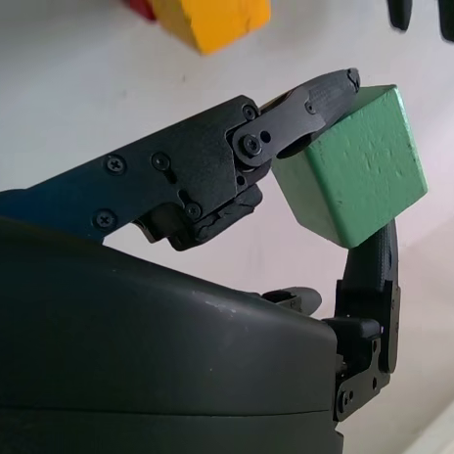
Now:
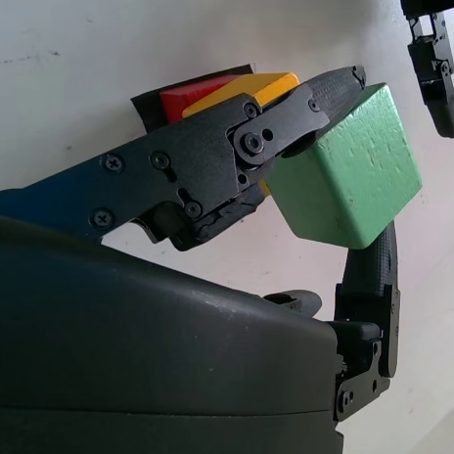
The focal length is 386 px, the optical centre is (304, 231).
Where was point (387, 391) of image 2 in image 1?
[304, 256]
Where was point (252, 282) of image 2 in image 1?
hidden
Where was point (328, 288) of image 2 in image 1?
hidden
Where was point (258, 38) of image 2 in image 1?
out of view
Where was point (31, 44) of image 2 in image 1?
out of view
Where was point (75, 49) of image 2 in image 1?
out of view
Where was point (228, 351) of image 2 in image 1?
on the gripper
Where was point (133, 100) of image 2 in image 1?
out of view
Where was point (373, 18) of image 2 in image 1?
out of view
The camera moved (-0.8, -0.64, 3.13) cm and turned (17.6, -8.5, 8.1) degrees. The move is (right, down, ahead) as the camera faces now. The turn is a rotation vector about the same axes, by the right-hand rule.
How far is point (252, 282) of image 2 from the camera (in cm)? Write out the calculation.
Same point in image 1: hidden, so can't triangulate
Depth ≈ 32.7 cm
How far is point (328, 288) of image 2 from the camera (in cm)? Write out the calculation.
Same point in image 1: hidden, so can't triangulate
Depth ≈ 37.9 cm
